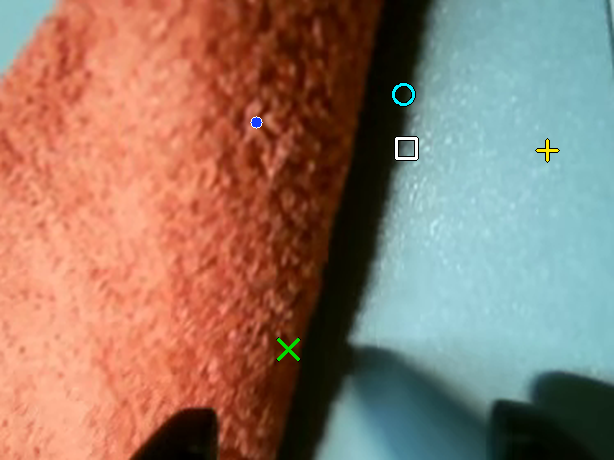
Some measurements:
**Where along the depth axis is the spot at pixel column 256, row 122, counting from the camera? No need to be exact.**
140 millimetres

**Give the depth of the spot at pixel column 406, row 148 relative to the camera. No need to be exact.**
146 millimetres

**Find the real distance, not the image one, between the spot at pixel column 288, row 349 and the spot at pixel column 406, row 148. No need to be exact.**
32 millimetres

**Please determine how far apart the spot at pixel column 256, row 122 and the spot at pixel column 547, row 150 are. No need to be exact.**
37 millimetres

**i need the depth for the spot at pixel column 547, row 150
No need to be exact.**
131 millimetres

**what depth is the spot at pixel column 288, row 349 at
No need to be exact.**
149 millimetres

